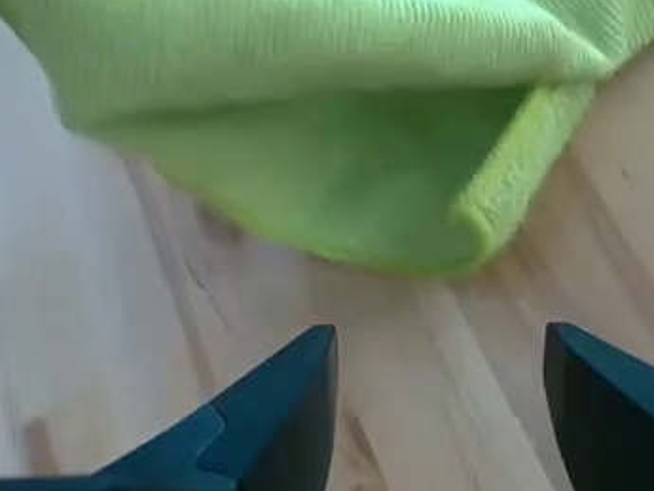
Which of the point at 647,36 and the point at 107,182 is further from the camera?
the point at 107,182

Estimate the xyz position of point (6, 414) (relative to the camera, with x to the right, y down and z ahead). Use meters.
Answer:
(-0.127, 0.068, 0.259)

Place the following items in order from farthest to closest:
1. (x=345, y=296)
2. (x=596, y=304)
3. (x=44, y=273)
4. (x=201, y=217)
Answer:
(x=44, y=273)
(x=201, y=217)
(x=345, y=296)
(x=596, y=304)

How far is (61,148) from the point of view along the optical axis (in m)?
0.292

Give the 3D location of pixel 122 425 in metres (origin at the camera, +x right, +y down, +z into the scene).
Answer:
(-0.074, 0.066, 0.232)

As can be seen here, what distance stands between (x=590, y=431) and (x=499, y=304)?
10.3cm

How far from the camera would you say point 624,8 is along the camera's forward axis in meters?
0.170

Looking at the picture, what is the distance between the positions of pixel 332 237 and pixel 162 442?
0.128m

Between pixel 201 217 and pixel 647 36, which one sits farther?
pixel 201 217

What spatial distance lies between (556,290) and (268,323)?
9.8 centimetres

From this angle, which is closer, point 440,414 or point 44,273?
point 440,414

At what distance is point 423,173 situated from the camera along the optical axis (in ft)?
0.618

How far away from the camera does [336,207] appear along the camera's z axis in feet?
0.627

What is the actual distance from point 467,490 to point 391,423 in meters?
0.030

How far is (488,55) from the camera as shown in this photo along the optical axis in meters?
0.150

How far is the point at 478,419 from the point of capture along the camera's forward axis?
0.177 meters

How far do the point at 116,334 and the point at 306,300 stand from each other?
0.270 feet

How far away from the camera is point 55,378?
253 millimetres

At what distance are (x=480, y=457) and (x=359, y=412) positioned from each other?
0.041 meters

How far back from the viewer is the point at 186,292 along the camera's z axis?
237mm

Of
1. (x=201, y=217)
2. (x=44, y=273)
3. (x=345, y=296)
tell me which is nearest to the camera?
(x=345, y=296)

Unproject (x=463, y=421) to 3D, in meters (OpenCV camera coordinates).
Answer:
(0.041, 0.052, 0.179)

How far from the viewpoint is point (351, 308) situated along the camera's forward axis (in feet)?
0.675
